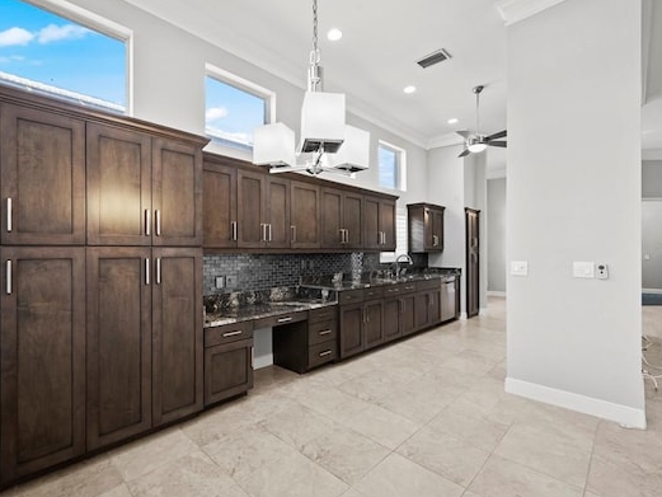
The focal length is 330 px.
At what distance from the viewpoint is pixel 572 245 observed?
306 cm

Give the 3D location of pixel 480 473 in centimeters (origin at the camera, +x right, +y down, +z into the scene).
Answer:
(91, 139, 207)

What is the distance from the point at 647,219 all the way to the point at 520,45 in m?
9.84

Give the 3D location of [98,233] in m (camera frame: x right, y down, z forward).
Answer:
(-1.56, -0.10, 2.04)

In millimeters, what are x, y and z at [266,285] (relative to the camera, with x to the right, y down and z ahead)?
(-823, 460, 3950)

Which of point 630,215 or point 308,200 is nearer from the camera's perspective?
point 630,215

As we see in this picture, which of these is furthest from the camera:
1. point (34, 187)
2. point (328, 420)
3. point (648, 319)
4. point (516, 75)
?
point (648, 319)

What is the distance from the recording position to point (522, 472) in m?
2.11

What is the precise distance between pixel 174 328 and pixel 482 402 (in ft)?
9.14

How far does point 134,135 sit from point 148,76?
104 centimetres

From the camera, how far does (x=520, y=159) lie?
10.9ft

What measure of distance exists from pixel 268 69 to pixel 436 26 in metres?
1.91

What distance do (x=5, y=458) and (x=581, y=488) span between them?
330 centimetres

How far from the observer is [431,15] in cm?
351

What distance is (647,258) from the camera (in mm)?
10095

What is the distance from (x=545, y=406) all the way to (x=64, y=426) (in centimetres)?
378

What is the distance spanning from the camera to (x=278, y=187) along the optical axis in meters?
3.73

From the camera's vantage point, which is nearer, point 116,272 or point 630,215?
point 116,272

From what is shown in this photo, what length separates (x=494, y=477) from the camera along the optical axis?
80.6 inches

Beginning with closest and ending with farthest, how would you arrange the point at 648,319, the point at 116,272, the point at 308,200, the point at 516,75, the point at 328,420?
the point at 116,272, the point at 328,420, the point at 516,75, the point at 308,200, the point at 648,319

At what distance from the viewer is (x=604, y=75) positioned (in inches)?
116

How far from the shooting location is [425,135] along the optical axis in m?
7.06

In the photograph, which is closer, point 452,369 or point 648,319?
point 452,369
